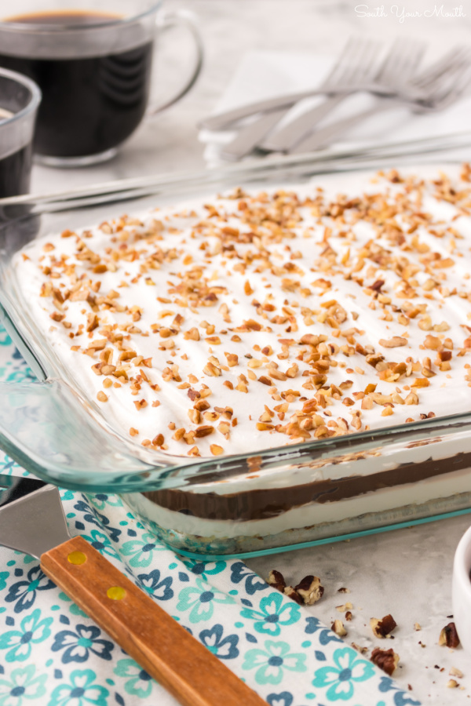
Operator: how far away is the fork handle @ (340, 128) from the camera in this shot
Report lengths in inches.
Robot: 25.8
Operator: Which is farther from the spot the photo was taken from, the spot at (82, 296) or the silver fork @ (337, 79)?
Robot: silver fork @ (337, 79)
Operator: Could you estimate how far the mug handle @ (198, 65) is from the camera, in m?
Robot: 0.677
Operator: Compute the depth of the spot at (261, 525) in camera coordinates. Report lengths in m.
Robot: 0.444
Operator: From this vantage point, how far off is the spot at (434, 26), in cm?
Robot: 89.9
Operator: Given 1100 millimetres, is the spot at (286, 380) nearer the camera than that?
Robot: Yes
